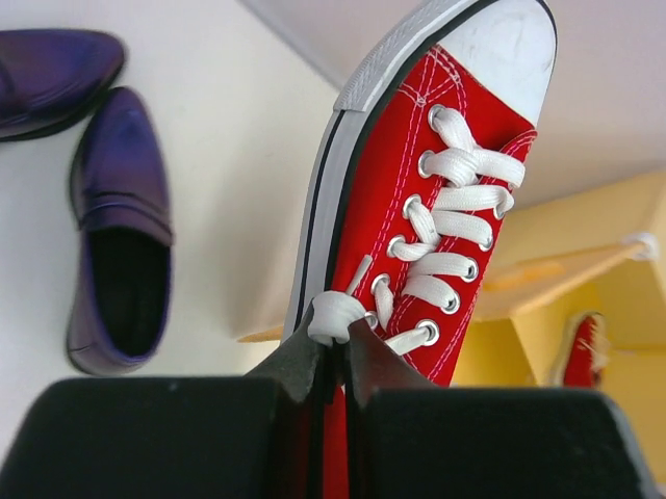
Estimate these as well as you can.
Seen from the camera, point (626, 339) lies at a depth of 721 millimeters.
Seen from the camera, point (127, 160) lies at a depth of 380 millimeters.
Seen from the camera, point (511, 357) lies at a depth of 706 millimeters.
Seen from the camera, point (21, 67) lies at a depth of 346 millimeters.
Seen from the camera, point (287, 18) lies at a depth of 660 millimeters.
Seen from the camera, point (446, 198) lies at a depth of 157 millimeters.
